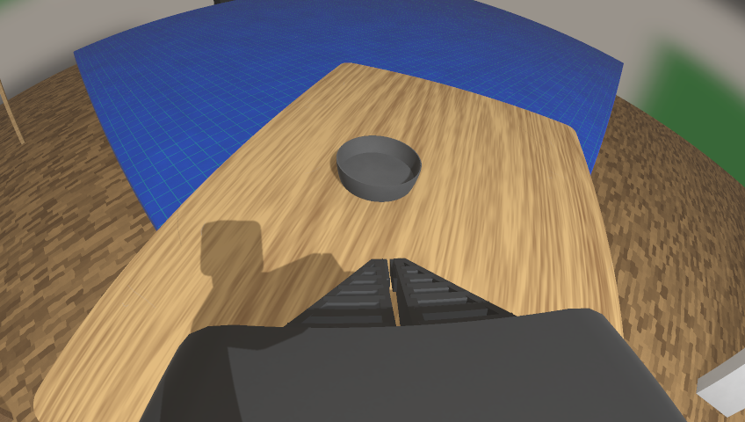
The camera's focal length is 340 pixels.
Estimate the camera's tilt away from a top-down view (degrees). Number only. 45
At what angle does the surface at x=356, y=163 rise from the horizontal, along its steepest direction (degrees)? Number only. 0
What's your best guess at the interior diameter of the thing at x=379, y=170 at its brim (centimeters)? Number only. 7.8
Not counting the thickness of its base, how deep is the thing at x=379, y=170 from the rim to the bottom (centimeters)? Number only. 1.8
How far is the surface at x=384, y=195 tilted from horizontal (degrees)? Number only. 79
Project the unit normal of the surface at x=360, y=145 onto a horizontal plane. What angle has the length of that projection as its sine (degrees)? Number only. 80
